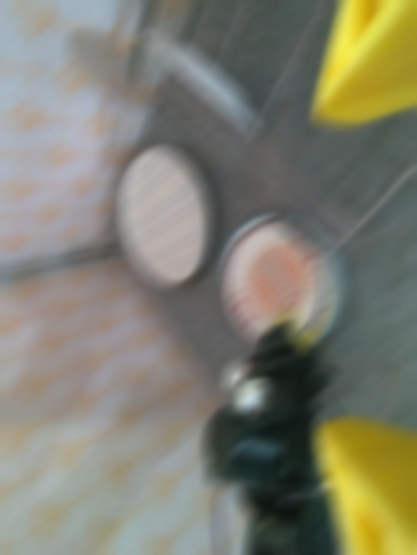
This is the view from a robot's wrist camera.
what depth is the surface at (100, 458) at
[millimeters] 614mm
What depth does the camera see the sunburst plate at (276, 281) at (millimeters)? 497mm
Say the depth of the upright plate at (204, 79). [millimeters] 350mm
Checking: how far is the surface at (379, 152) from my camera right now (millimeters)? 388mm
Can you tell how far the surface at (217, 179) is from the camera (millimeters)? 568mm
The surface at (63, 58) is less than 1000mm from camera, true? yes
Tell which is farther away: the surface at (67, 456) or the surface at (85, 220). the surface at (85, 220)
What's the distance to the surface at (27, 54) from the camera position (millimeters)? 459mm
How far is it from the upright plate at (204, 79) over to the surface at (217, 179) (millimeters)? 223mm
